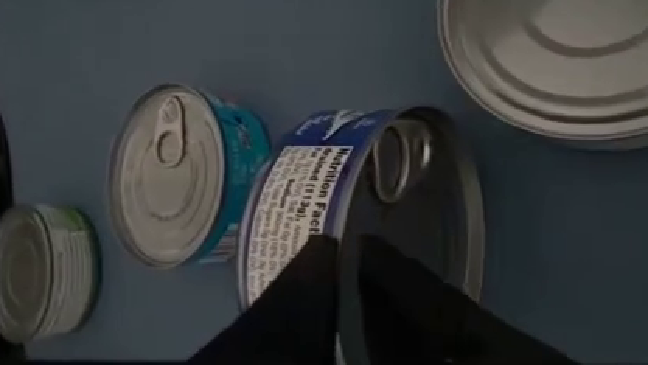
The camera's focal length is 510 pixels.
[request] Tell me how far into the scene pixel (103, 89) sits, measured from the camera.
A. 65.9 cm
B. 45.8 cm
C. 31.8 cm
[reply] C
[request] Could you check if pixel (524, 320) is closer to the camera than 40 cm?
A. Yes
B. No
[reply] A
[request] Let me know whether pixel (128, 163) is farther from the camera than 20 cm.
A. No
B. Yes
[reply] B
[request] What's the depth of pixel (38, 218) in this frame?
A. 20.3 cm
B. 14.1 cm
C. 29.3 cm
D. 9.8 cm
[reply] C
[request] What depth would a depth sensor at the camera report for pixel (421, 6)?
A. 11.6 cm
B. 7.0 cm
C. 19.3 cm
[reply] C
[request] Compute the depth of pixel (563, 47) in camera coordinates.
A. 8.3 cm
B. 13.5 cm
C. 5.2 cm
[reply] B
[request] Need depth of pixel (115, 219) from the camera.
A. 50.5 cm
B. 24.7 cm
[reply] B
